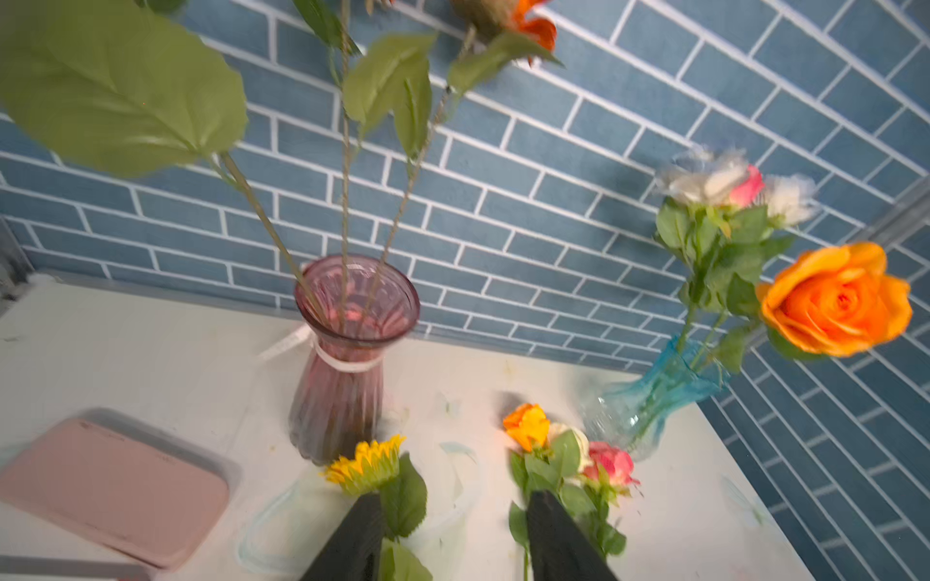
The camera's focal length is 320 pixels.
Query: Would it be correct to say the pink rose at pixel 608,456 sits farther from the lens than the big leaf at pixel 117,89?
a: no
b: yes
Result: b
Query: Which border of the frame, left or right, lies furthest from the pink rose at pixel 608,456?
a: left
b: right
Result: a
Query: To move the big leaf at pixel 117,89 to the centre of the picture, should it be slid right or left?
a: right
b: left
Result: a
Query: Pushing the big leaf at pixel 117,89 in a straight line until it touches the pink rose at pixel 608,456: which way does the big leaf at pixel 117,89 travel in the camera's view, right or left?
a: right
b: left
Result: a
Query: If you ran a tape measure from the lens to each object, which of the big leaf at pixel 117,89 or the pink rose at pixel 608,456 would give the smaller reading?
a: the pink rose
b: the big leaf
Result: b
